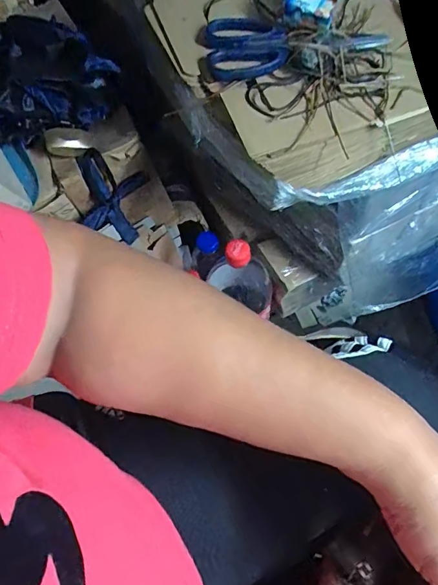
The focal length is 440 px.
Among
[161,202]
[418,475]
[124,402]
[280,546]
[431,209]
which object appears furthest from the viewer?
[161,202]

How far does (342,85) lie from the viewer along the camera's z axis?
404 mm

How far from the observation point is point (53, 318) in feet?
0.726

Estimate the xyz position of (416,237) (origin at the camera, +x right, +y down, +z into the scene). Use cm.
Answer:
(22.3, -6.2, 49.5)

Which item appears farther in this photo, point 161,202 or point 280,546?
point 161,202

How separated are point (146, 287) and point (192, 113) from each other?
0.276 metres

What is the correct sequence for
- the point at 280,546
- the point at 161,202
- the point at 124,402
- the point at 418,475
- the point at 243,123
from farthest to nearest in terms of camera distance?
the point at 161,202 > the point at 243,123 > the point at 280,546 > the point at 124,402 > the point at 418,475

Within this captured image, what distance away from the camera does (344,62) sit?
16.24 inches

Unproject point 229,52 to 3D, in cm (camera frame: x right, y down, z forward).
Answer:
(1.0, -23.0, 42.1)

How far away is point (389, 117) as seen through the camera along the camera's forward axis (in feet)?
1.281

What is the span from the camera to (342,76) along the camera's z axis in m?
0.406

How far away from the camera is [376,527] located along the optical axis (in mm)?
291

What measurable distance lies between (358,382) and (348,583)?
150 mm

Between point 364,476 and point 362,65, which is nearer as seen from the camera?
point 364,476

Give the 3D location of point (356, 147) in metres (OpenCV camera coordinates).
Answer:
(0.127, -0.133, 0.404)

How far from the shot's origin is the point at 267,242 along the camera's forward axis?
24.85 inches

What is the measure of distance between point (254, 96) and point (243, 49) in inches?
2.38

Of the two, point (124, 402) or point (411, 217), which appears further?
point (411, 217)

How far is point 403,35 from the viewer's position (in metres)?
0.435

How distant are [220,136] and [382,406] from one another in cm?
29.5

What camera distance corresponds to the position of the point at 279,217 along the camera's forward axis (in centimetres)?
60.7

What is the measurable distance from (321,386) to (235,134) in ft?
0.895

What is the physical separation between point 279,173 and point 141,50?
0.777 feet
